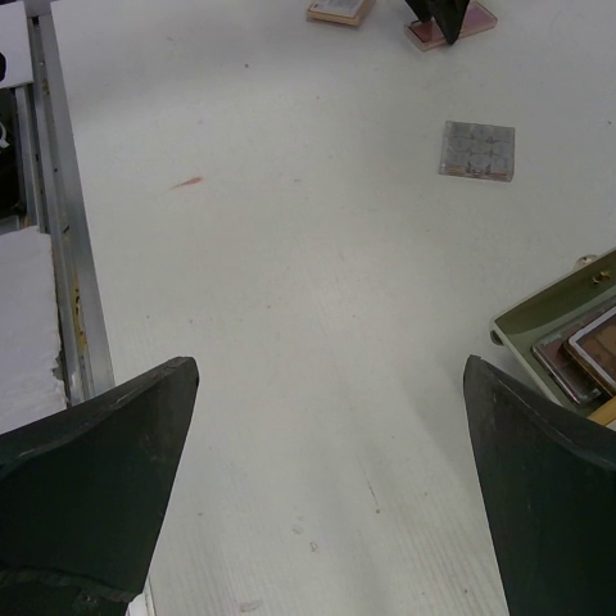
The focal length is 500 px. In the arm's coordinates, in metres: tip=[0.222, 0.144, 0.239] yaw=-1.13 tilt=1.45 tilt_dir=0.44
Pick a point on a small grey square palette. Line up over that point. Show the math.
Small grey square palette: at (476, 150)
Going straight down, the gripper lands at: (344, 514)
Gap right in the picture ≈ 0.124 m
Gap up in the picture ≈ 0.332 m
Picture right, in the arm's axes = (cos(yaw), sin(yaw)) = (cos(-1.13), sin(-1.13)) = (0.427, -0.904)
Picture up, in the arm's axes = (-sin(yaw), cos(yaw)) = (0.904, 0.427)
Move = gap right × picture right + gap up × picture up = 0.124 × (0.427, -0.904) + 0.332 × (0.904, 0.427) = (0.353, 0.030) m
Goal = tip + move = (0.222, 0.144) + (0.353, 0.030) = (0.575, 0.174) m
Length of the move = √(0.353² + 0.030²) = 0.354 m
Already lined up (within 0.02 m)? 0.354 ≥ 0.02, so no
